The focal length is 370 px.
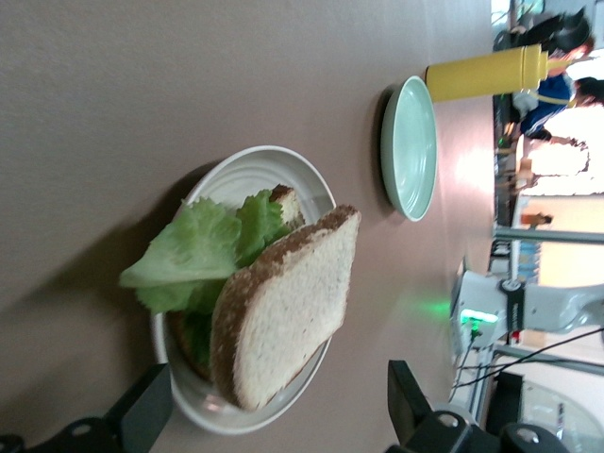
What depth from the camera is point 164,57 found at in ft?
0.69

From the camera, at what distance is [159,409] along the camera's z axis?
13.8 cm

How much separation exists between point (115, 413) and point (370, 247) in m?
0.38

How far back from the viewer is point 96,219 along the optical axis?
181 millimetres

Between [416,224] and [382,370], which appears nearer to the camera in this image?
[382,370]

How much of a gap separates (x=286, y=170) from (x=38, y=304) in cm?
18.3

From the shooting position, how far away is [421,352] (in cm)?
68.3

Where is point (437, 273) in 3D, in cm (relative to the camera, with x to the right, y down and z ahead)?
(27.6, 8.9, 76.1)

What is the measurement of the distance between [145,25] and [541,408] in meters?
2.14

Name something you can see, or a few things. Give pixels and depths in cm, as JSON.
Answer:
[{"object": "lettuce", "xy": [204, 250], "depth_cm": 17.5}, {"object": "plate", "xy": [282, 170], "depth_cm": 28.5}, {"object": "top slice", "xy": [289, 316], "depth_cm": 22.0}]

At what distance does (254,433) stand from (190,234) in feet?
0.67

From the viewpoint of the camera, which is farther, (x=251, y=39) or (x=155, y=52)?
(x=251, y=39)

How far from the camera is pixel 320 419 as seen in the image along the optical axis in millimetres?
378

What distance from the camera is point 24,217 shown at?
156 millimetres

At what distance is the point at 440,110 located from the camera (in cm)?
71.7

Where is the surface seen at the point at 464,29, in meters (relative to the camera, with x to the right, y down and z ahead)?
(0.392, -0.493, 0.889)

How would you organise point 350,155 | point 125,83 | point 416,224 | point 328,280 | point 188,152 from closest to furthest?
point 125,83 < point 188,152 < point 328,280 < point 350,155 < point 416,224

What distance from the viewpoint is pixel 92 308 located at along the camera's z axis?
182 millimetres
